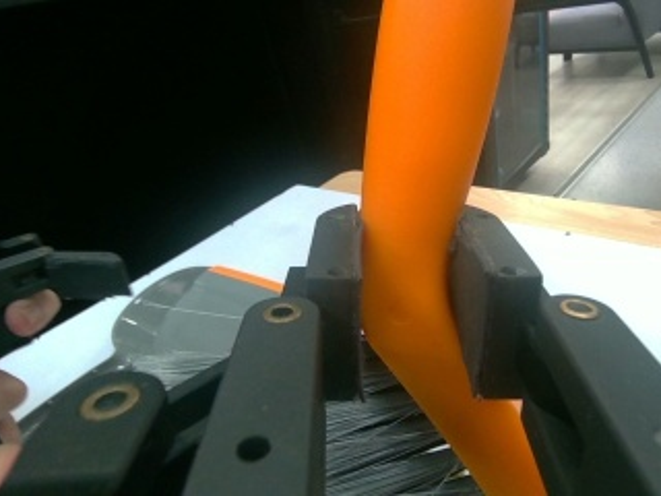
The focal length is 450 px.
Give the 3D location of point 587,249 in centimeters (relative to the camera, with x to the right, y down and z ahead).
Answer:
(23.4, 0.1, 38.7)

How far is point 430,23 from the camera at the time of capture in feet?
0.246

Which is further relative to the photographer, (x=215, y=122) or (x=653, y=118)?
(x=653, y=118)

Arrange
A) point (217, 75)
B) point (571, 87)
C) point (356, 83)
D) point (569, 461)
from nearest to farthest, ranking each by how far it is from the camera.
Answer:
point (569, 461) < point (217, 75) < point (356, 83) < point (571, 87)

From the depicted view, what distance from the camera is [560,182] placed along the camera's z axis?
5.900 feet

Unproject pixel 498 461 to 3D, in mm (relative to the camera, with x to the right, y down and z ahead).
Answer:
(41, 51, 104)

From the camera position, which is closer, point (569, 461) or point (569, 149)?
point (569, 461)

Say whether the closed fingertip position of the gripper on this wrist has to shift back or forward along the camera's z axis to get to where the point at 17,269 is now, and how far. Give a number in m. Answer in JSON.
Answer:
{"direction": "forward", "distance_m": 0.117}

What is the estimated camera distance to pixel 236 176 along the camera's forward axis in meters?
1.276

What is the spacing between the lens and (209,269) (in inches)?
20.13

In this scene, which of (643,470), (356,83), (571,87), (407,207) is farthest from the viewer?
(571,87)

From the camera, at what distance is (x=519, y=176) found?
6.078 feet

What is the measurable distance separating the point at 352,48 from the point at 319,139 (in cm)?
29.2

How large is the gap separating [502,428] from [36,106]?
3.554 ft

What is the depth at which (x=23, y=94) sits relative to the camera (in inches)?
36.00

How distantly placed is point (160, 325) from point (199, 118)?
84.7 centimetres

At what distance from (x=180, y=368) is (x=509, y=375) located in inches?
12.82

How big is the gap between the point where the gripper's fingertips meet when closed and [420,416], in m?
0.207

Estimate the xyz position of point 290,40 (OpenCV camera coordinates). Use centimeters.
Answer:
(-11.2, -59.1, 128.8)

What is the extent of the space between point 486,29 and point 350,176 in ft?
2.094

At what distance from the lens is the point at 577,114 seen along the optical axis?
7.894 ft

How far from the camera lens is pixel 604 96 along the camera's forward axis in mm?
2569

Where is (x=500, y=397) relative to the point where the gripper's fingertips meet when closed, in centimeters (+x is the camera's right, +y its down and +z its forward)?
(1.3, 2.0, -2.9)

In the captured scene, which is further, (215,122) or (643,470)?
(215,122)

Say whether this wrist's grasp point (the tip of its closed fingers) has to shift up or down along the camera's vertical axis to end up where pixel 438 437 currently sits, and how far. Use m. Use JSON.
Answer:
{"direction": "down", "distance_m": 0.109}

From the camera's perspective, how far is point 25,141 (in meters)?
0.932
